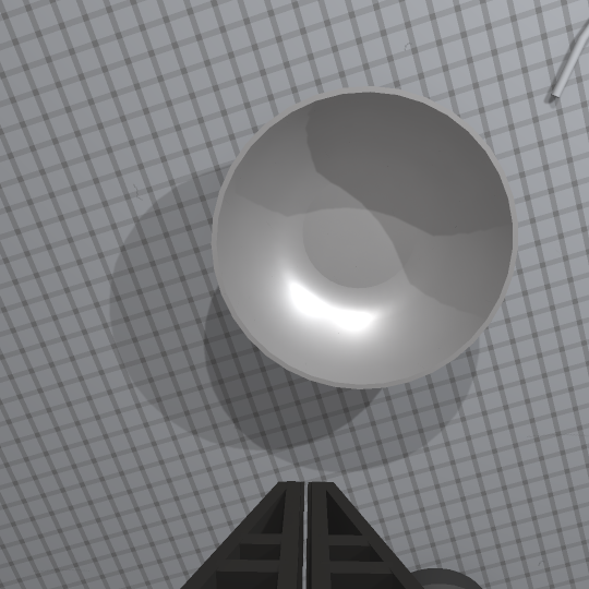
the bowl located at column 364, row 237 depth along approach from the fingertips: 12 inches
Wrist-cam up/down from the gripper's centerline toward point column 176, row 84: up
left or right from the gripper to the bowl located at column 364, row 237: right
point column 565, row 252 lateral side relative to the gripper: right
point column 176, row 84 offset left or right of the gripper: 3 inches left
